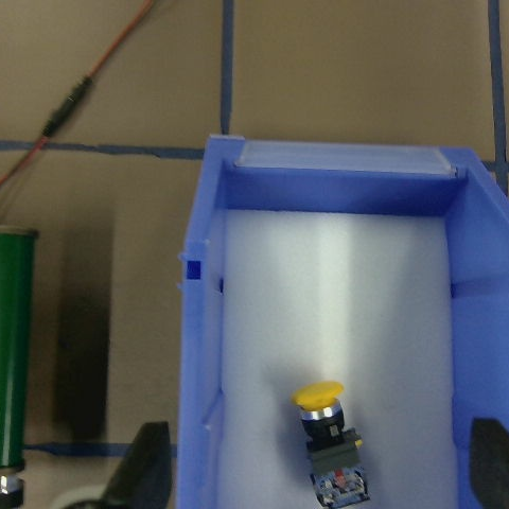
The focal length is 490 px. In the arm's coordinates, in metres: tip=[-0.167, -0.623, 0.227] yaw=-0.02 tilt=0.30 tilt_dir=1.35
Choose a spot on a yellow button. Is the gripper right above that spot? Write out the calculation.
Yellow button: at (315, 397)
Where the gripper would land: (282, 384)
Offset right in the picture ≈ 0.020 m
Offset up in the picture ≈ -0.007 m
Picture right, in the arm's axes = (cos(yaw), sin(yaw)) = (cos(-0.02), sin(-0.02)) = (1.000, -0.020)
Picture up, in the arm's axes = (-sin(yaw), cos(yaw)) = (0.020, 1.000)
Move = offset right × picture right + offset up × picture up = 0.020 × (1.000, -0.020) + (-0.007) × (0.020, 1.000) = (0.020, -0.007) m
Goal = tip + move = (-0.167, -0.623) + (0.020, -0.007) = (-0.147, -0.630) m
Distance to move = √(0.020² + (-0.007)²) = 0.021 m
Lined up (within 0.02 m)? 0.021 ≥ 0.02, so no
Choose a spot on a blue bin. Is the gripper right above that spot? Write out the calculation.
Blue bin: at (498, 262)
Where the gripper would land: (282, 384)
Offset right in the picture ≈ 0.133 m
Offset up in the picture ≈ 0.077 m
Picture right, in the arm's axes = (cos(yaw), sin(yaw)) = (cos(-0.02), sin(-0.02)) = (1.000, -0.020)
Picture up, in the arm's axes = (-sin(yaw), cos(yaw)) = (0.020, 1.000)
Move = offset right × picture right + offset up × picture up = 0.133 × (1.000, -0.020) + 0.077 × (0.020, 1.000) = (0.135, 0.074) m
Goal = tip + move = (-0.167, -0.623) + (0.135, 0.074) = (-0.032, -0.549) m
Distance to move = √(0.135² + 0.074²) = 0.154 m
Lined up (within 0.02 m)? 0.154 ≥ 0.02, so no
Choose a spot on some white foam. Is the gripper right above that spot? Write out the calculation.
White foam: at (336, 296)
Where the gripper would land: (282, 384)
Offset right in the picture ≈ 0.043 m
Offset up in the picture ≈ 0.065 m
Picture right, in the arm's axes = (cos(yaw), sin(yaw)) = (cos(-0.02), sin(-0.02)) = (1.000, -0.020)
Picture up, in the arm's axes = (-sin(yaw), cos(yaw)) = (0.020, 1.000)
Move = offset right × picture right + offset up × picture up = 0.043 × (1.000, -0.020) + 0.065 × (0.020, 1.000) = (0.044, 0.064) m
Goal = tip + move = (-0.167, -0.623) + (0.044, 0.064) = (-0.123, -0.559) m
Distance to move = √(0.044² + 0.064²) = 0.078 m
Lined up (within 0.02 m)? 0.078 ≥ 0.02, so no
